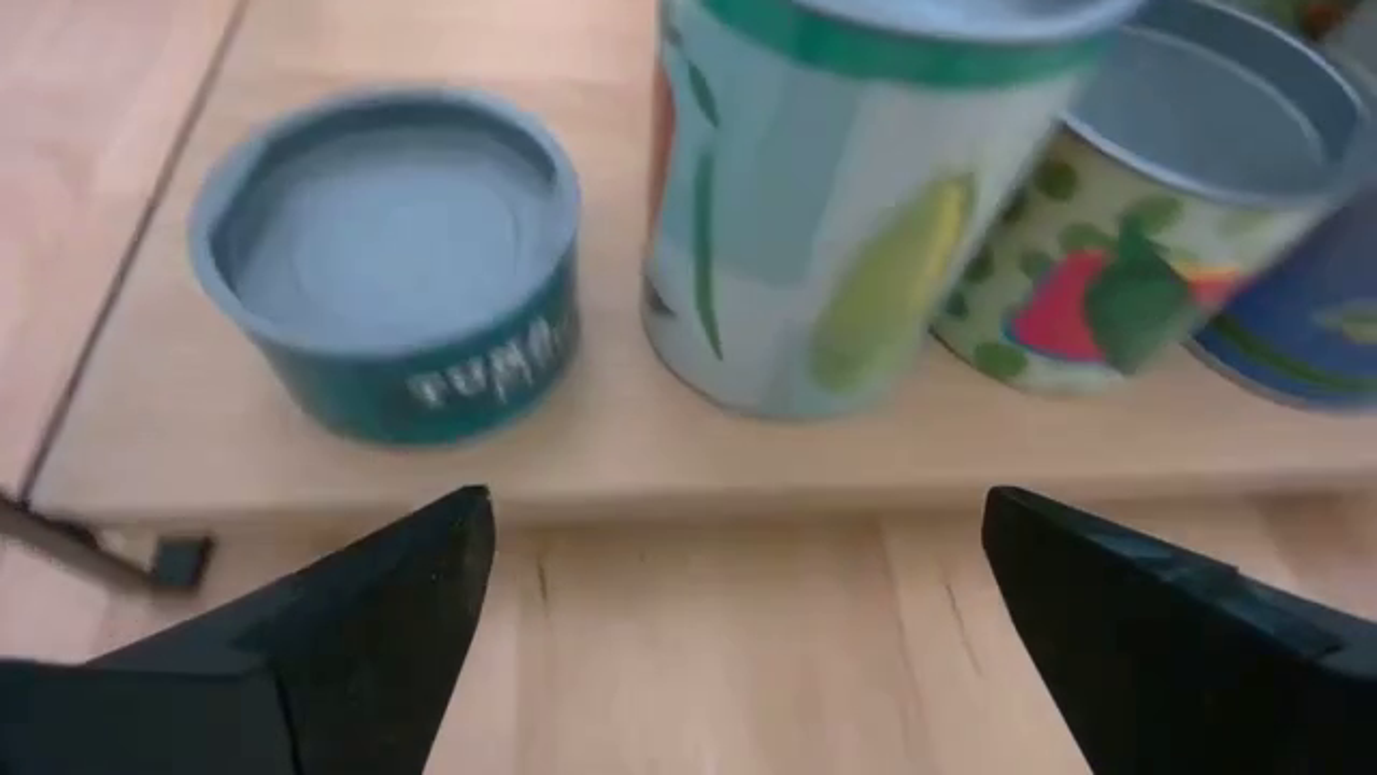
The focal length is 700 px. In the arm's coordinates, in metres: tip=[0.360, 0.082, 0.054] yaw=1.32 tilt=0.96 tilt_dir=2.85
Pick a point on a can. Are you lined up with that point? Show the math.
Can: at (857, 115)
Spot straight below the gripper: (709, 629)
Offset right in the picture ≈ 0.008 m
Offset up in the picture ≈ 0.032 m
Picture right, in the arm's axes = (cos(yaw), sin(yaw)) = (cos(1.32), sin(1.32)) = (0.248, 0.969)
Picture up, in the arm's axes = (-sin(yaw), cos(yaw)) = (-0.969, 0.248)
Move = offset right × picture right + offset up × picture up = 0.008 × (0.248, 0.969) + 0.032 × (-0.969, 0.248) = (-0.029, 0.016) m
Goal = tip + move = (0.360, 0.082) + (-0.029, 0.016) = (0.331, 0.098) m
Length of the move = √((-0.029)² + 0.016²) = 0.033 m
Lined up (within 0.02 m)? 0.033 ≥ 0.02, so no
